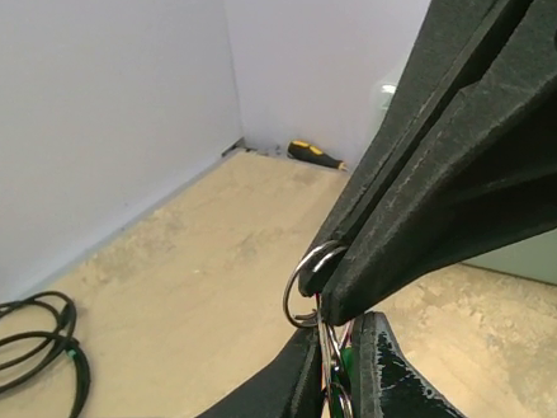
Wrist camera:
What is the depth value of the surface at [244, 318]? The distance between the lens and the surface at [244, 318] is 612 mm.
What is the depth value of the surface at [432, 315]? The distance between the lens and the surface at [432, 315] is 575 mm.
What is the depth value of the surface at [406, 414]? The distance between the lens and the surface at [406, 414] is 81 mm.
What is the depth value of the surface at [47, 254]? The distance between the lens and the surface at [47, 254] is 741 mm.
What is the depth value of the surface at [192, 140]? The distance between the lens and the surface at [192, 140] is 913 mm.
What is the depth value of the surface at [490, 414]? The distance between the lens and the surface at [490, 414] is 460 mm.
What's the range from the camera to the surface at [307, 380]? In this image, the depth of the surface at [307, 380] is roughly 102 mm.
